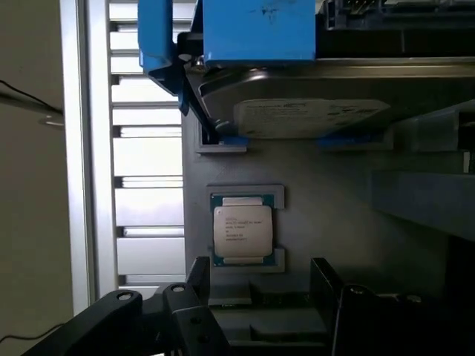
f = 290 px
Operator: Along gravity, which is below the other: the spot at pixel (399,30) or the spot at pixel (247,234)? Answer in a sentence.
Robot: Of the spot at pixel (399,30) and the spot at pixel (247,234), the spot at pixel (247,234) is lower.
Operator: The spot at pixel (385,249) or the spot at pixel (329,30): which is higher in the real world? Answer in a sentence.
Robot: Of the spot at pixel (385,249) and the spot at pixel (329,30), the spot at pixel (329,30) is higher.
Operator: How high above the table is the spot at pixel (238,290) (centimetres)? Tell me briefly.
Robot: The spot at pixel (238,290) is 1.6 cm above the table.
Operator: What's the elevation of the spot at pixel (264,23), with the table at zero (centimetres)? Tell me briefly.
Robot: The spot at pixel (264,23) is 15.4 cm above the table.
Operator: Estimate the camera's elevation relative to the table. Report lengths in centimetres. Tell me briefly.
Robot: The camera is 22.0 cm above the table.
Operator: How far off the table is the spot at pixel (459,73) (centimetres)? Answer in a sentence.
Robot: Measured up from the table, the spot at pixel (459,73) is at 14.2 cm.
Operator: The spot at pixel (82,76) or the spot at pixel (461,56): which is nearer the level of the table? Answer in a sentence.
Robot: Of the spot at pixel (82,76) and the spot at pixel (461,56), the spot at pixel (82,76) is lower.
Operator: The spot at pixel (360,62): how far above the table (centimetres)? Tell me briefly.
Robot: The spot at pixel (360,62) is 14.6 cm above the table.
